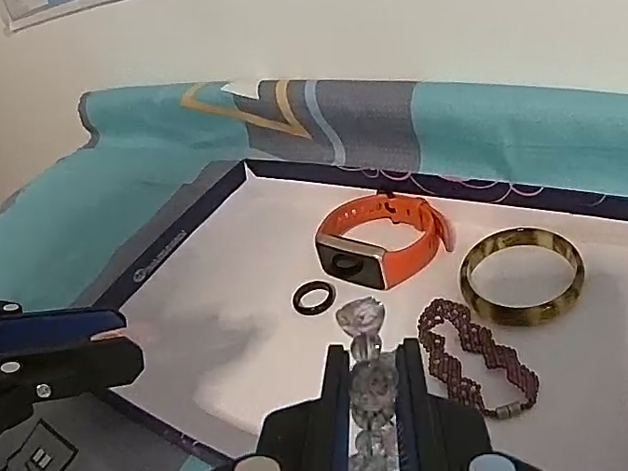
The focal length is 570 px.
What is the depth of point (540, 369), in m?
0.23
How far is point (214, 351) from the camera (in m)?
0.29
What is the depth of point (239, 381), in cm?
26.9
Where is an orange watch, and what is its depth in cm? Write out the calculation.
Location: (351, 259)
Edge pixels: (324, 272), (432, 207)
Apparent size = √((432 − 324)² + (272 − 207)²) = 126 px
Physical size ≈ 6.8 cm
Depth = focal length × physical size / apparent size = 570 × 6.8 / 126 = 30.8 cm
